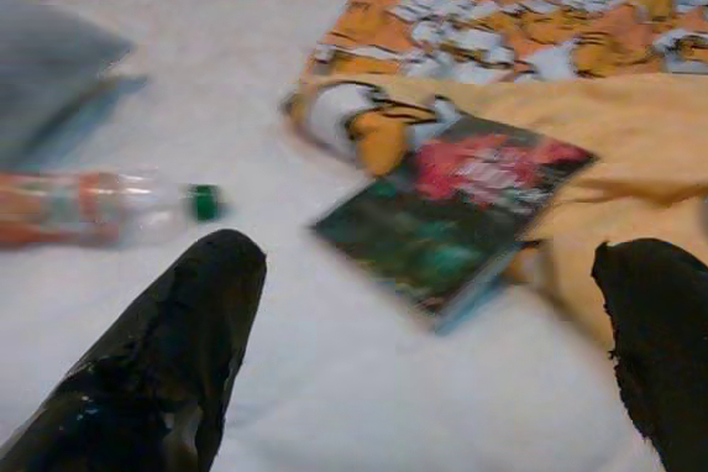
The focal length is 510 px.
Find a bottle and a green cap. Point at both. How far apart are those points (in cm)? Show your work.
Bottle: at (94, 209), depth: about 38.2 cm
Green cap: at (204, 197), depth: about 40.3 cm
Difference in the image plane: about 7.6 cm
Depth difference = 40.3 - 38.2 = 2.1 cm
Distance = sqrt(difference in the image plane^2 + depth difference^2) = sqrt(7.6^2 + 2.1^2) = 7.9 cm
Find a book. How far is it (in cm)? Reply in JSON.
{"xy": [435, 229], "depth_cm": 35.5}
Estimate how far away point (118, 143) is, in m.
0.54
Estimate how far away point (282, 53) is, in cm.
72.0
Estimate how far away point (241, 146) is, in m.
0.51
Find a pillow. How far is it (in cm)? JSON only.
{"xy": [56, 56], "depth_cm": 52.4}
